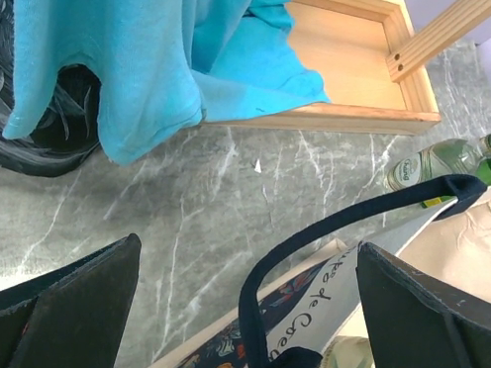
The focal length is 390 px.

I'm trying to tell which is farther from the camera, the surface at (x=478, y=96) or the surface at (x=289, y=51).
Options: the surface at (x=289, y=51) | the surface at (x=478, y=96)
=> the surface at (x=478, y=96)
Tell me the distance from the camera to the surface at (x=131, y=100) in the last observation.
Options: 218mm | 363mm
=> 218mm
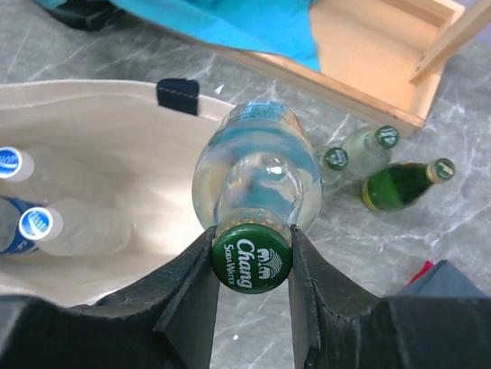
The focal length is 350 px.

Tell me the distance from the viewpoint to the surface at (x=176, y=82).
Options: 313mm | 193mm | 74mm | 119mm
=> 313mm
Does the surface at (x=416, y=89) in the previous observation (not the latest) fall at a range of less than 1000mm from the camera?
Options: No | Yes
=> Yes
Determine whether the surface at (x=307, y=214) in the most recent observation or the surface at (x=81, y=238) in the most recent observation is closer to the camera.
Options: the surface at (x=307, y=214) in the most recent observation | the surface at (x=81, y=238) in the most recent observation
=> the surface at (x=307, y=214) in the most recent observation
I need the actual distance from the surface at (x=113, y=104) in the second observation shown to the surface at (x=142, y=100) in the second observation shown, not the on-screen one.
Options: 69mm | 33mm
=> 33mm
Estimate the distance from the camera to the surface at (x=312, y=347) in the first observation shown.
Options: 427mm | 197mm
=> 197mm
